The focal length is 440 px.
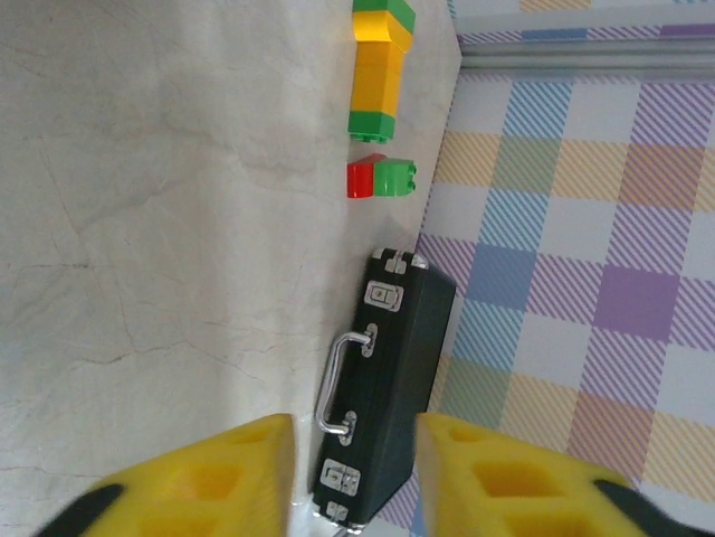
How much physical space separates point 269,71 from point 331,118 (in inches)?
3.46

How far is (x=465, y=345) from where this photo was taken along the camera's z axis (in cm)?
65.6

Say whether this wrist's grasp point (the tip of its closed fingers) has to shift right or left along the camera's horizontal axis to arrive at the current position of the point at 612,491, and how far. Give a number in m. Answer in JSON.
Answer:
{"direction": "right", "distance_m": 0.036}

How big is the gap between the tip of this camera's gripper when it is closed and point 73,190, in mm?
170

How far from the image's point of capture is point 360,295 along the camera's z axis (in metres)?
0.493

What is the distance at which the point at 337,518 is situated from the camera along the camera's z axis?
45.9 cm

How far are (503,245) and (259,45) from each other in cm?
49.2

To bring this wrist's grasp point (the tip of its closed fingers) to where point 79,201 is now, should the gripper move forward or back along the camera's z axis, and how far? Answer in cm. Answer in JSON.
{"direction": "forward", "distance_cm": 9.9}

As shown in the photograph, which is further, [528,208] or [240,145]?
[528,208]

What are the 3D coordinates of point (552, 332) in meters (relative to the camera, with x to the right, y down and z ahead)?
(0.283, 0.088, 0.613)

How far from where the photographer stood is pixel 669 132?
23.54 inches

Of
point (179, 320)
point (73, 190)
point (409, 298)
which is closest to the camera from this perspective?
point (73, 190)

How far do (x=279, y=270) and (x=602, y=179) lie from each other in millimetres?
517

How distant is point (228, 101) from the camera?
0.260m

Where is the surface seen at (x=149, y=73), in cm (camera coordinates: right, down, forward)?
(-9.7, -9.5, 21.0)

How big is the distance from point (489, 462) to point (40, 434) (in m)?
0.211

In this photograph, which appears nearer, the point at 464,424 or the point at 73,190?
the point at 464,424

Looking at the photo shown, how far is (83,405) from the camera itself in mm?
213

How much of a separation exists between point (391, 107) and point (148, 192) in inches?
9.68

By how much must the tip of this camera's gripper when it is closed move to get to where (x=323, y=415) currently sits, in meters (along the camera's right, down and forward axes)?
(-0.029, 0.113, 0.354)

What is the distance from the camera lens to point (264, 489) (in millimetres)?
62

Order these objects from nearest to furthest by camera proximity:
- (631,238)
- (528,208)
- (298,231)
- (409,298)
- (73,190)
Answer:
(73,190), (298,231), (409,298), (631,238), (528,208)

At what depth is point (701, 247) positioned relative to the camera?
1.847 feet

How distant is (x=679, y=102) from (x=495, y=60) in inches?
10.29

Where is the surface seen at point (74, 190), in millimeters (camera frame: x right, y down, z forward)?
(-121, -34, 189)

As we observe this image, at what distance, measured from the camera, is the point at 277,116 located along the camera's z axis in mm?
303

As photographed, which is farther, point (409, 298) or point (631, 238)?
point (631, 238)
